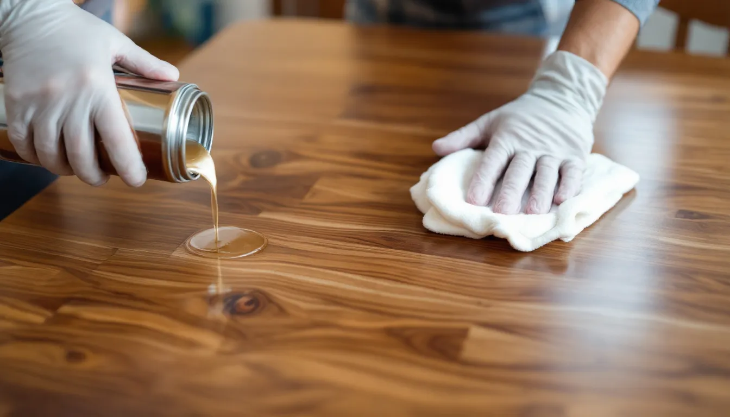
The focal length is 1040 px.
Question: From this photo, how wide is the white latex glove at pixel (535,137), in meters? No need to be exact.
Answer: 0.12 m, roughly.

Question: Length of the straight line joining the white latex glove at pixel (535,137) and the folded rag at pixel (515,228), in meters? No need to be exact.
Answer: Somewhere around 0.17 m.

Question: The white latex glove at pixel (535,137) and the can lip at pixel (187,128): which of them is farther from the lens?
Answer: The white latex glove sits farther back.

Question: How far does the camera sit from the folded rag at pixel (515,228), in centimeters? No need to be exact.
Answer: The depth is 97 cm.

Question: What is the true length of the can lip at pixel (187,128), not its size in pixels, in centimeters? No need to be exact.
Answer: I'd put the can lip at pixel (187,128) at 9 cm.

